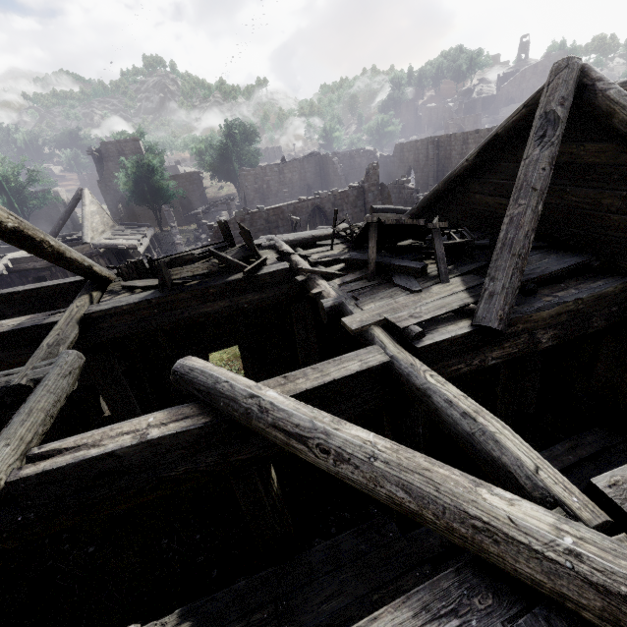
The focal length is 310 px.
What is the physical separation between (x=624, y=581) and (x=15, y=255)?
2699 centimetres

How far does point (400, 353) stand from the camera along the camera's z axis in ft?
13.3

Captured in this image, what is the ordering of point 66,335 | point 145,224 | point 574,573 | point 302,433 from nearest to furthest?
1. point 574,573
2. point 302,433
3. point 66,335
4. point 145,224

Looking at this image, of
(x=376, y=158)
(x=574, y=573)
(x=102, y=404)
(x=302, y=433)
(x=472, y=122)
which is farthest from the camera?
(x=472, y=122)

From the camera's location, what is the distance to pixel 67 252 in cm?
605

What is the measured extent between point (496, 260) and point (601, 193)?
8.82 ft

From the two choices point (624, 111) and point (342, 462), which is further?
point (624, 111)

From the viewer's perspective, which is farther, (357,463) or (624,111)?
(624,111)

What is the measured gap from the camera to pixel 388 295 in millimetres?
5322

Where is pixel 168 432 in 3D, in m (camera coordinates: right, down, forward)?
(-1.55, 1.28, 3.38)

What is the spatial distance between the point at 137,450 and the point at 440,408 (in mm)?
3218

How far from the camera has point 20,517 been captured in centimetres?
314

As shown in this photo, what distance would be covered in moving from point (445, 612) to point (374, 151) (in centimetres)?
5112

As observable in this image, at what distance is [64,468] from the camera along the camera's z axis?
10.3ft

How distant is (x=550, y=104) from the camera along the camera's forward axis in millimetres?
4886

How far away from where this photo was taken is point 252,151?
50.3 meters

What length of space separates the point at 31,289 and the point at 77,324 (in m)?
3.17

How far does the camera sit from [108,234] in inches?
891

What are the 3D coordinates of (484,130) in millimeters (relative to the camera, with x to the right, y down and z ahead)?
(15920, -17059, 29261)

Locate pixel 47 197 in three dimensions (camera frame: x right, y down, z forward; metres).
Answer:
(-25.47, -11.17, 30.23)

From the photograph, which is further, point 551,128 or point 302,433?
point 551,128

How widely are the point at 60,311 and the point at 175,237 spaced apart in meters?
23.8

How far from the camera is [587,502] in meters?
2.24
